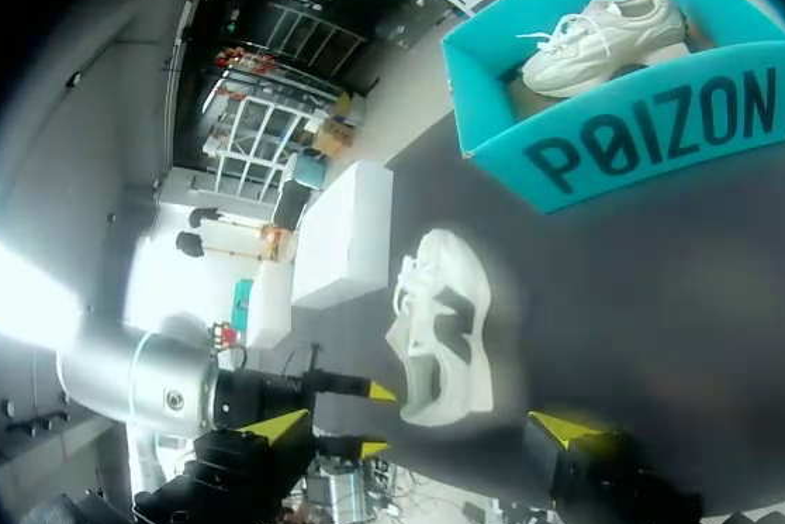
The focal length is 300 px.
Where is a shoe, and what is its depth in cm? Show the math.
Position in the image: (442, 292)
Edge pixels: (391, 329), (482, 326)
Size in pixels = sqrt((482 - 391)**2 + (329 - 326)**2) = 91 px
Real size ~ 12.6 cm
Depth = focal length * real size / size in pixels = 300 * 12.6 / 91 = 41.5 cm
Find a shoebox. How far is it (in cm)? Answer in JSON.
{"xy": [590, 157], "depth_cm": 23.7}
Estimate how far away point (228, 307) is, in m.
3.809
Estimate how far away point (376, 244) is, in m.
0.610
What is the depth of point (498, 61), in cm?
36.0
